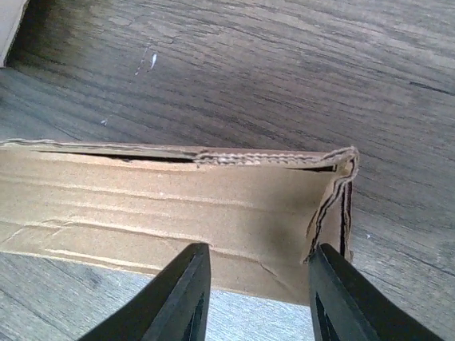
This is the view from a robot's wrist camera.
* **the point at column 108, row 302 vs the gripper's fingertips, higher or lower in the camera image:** lower
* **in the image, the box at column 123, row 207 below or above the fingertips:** above
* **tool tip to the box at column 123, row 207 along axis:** 4.0 cm
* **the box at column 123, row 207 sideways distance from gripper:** left: 5.9 cm
